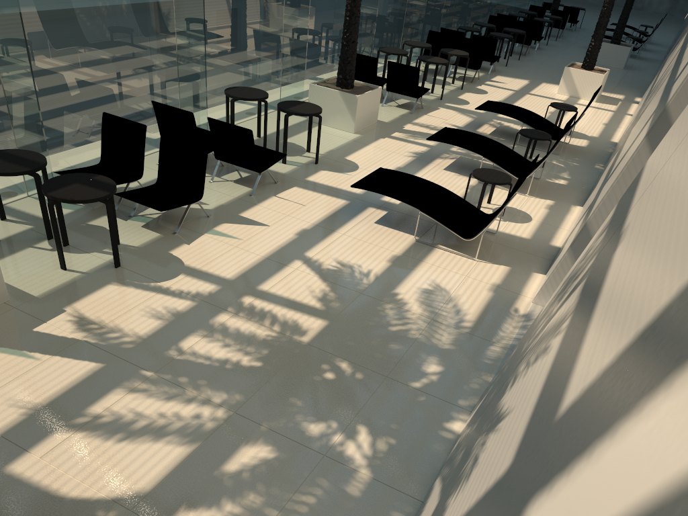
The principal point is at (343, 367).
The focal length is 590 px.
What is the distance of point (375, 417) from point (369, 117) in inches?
315

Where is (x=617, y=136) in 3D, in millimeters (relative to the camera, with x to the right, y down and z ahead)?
(5900, -4977, 12624)

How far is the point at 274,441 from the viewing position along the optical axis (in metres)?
4.45

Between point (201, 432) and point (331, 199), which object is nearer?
point (201, 432)

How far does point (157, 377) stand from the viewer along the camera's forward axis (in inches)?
191

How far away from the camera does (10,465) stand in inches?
157

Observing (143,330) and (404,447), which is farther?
(143,330)

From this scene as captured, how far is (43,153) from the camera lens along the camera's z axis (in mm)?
6654

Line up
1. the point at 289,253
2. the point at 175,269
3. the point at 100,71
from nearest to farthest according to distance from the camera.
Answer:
1. the point at 175,269
2. the point at 289,253
3. the point at 100,71

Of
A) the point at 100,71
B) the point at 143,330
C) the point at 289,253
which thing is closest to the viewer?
the point at 143,330

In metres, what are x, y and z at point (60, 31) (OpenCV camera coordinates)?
(-3.27, -3.87, 6.76)

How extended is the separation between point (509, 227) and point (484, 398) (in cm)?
441

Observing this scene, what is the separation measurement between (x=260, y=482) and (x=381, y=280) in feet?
10.4

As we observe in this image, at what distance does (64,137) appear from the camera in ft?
24.0

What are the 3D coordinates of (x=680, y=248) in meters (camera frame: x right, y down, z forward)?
(0.82, -0.29, 1.42)

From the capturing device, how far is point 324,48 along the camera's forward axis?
11926 mm

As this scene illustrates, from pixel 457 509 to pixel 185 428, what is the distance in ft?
8.79

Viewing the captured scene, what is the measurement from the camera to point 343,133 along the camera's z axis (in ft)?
34.7

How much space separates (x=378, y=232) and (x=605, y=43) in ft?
55.3

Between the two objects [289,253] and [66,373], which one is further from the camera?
[289,253]

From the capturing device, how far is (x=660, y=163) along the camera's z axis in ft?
9.47

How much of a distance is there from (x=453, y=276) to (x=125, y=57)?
17.0 ft

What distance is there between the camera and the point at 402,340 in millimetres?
5677
